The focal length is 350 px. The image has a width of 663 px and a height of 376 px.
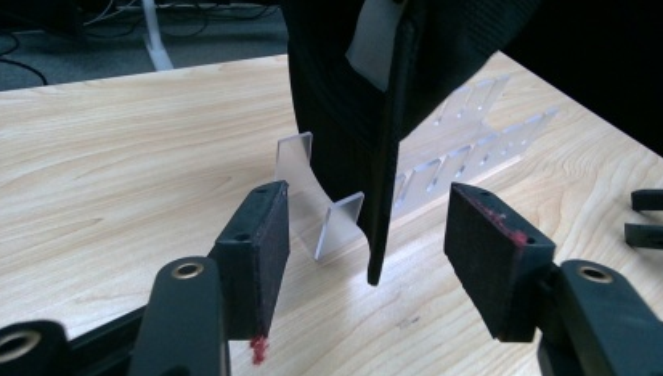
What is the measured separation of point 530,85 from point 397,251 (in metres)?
0.41

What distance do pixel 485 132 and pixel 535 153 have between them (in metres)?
0.06

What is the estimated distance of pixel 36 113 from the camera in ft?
1.01

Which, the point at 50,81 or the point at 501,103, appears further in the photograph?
the point at 50,81

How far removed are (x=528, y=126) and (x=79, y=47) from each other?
5.661 feet

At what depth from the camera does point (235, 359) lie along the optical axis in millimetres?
209

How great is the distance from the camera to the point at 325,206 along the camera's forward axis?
29.4 centimetres

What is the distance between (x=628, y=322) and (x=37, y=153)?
36.7 centimetres

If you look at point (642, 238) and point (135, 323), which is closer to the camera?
point (135, 323)

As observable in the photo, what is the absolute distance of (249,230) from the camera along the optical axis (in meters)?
0.08

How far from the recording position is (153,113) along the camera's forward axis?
0.34m

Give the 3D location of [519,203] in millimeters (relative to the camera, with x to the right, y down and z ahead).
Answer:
(190, 15, 348)

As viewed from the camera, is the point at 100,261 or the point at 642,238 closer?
the point at 100,261

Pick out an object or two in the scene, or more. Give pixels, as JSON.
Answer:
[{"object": "cap", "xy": [373, 85]}, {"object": "clear plastic stand", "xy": [328, 214]}]

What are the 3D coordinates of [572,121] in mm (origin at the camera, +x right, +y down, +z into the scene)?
(337, -93, 480)

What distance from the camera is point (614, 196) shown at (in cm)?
38.5

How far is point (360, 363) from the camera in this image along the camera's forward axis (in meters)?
0.22

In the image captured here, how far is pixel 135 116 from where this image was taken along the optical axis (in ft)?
1.08
